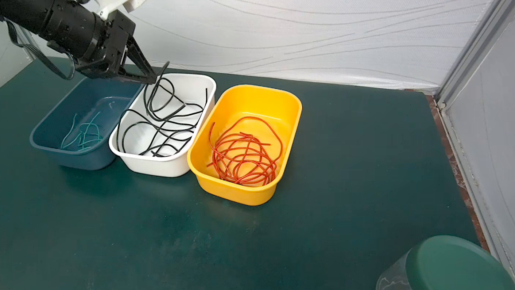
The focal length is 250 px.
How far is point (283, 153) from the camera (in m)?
0.48
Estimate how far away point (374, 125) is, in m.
0.51
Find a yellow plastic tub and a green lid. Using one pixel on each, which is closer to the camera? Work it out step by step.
Yellow plastic tub: at (275, 105), depth ≈ 52.1 cm
Green lid: at (463, 285), depth ≈ 22.6 cm
Comparison: 22.6 < 52.1
Closer to the camera: green lid
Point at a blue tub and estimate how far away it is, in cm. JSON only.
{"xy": [105, 96], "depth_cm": 63.0}
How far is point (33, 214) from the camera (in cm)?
44.4
